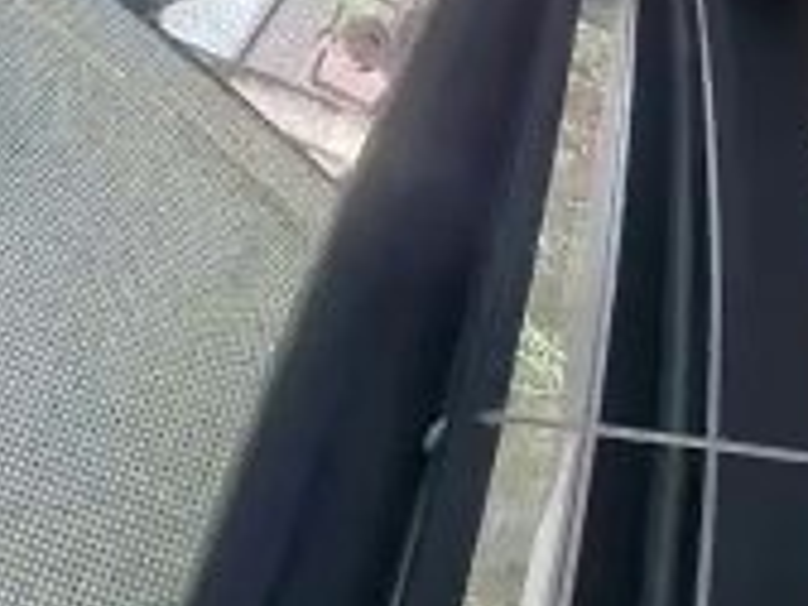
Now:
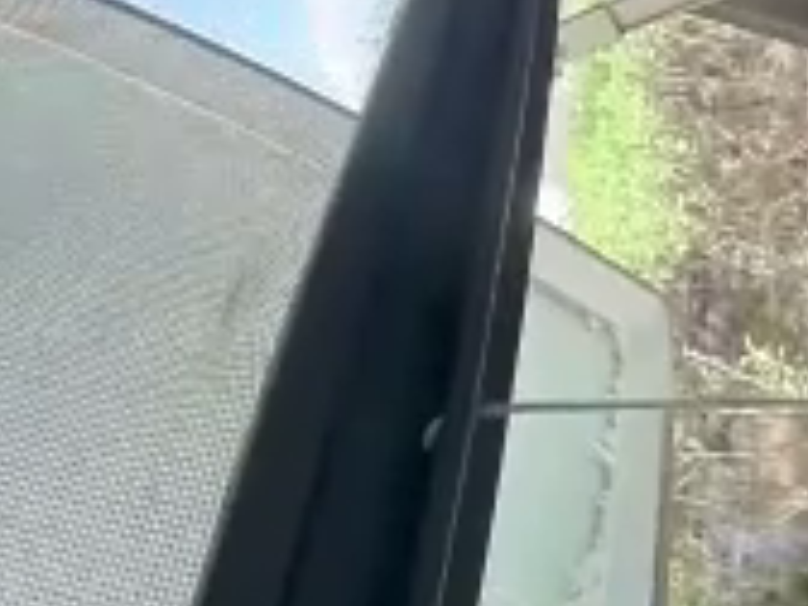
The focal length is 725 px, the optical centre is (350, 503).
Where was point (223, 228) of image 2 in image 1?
out of view
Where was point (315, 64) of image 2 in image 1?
out of view
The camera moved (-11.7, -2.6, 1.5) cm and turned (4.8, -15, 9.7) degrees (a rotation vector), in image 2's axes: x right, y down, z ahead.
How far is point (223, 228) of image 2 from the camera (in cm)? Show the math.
Match in image 1: out of view, so can't triangulate
Estimated depth ≈ 49.3 cm
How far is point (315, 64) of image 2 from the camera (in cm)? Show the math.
Match in image 1: out of view, so can't triangulate
Estimated depth ≈ 50.7 cm
